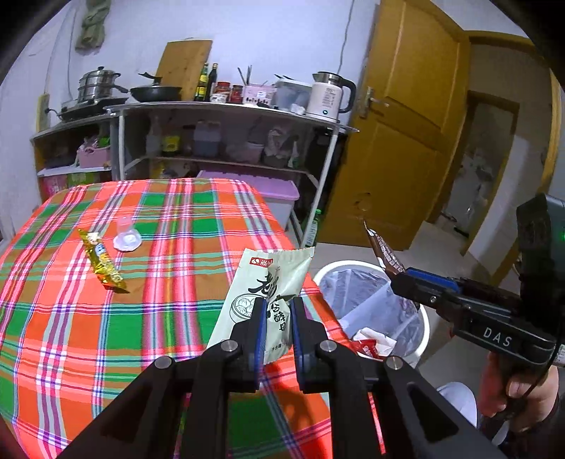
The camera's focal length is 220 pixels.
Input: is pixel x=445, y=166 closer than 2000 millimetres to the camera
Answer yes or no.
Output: yes
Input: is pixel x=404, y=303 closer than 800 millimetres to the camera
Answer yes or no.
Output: yes
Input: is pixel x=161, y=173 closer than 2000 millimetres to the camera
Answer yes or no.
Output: yes
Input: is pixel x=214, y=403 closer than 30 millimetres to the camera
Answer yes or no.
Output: no
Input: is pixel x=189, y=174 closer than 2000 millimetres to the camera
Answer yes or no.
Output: yes
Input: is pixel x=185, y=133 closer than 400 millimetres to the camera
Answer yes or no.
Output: no
